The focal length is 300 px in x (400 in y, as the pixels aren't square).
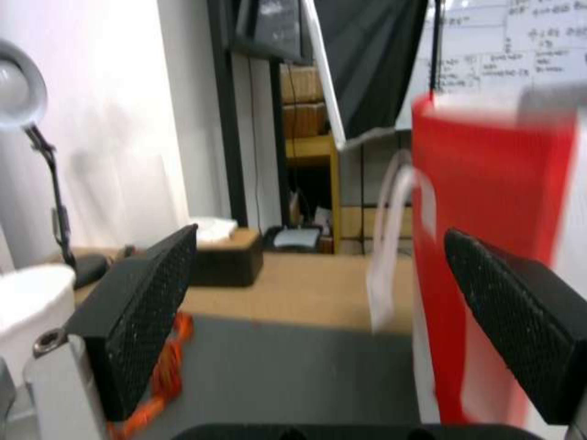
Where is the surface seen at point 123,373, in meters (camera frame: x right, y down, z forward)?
(-0.042, 0.027, 0.072)

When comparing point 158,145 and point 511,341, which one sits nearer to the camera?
point 511,341

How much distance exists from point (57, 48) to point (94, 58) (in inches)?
4.51

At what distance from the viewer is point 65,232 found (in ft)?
2.535

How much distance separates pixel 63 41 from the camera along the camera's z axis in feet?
2.616

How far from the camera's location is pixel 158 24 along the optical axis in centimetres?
73.3

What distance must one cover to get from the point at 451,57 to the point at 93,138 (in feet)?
7.167

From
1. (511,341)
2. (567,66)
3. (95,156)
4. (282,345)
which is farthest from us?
(567,66)

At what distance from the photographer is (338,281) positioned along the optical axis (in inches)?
26.19

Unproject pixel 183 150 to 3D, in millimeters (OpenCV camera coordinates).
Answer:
(-314, -152, 828)

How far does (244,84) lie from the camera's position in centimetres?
122.2

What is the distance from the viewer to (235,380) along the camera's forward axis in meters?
0.461

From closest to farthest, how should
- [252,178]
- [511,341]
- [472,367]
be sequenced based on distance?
[511,341], [472,367], [252,178]

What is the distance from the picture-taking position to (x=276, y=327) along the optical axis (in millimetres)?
554

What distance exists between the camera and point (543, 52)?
1.938 metres

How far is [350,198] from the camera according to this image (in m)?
2.869

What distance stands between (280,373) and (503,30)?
233.6 centimetres

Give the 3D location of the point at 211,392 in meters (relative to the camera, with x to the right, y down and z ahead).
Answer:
(-0.127, 0.191, 0.446)

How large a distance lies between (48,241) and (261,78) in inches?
37.38

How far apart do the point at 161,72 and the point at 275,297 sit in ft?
1.733

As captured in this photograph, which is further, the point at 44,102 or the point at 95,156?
the point at 95,156

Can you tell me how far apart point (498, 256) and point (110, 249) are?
3.490 ft

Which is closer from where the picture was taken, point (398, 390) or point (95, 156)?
point (398, 390)
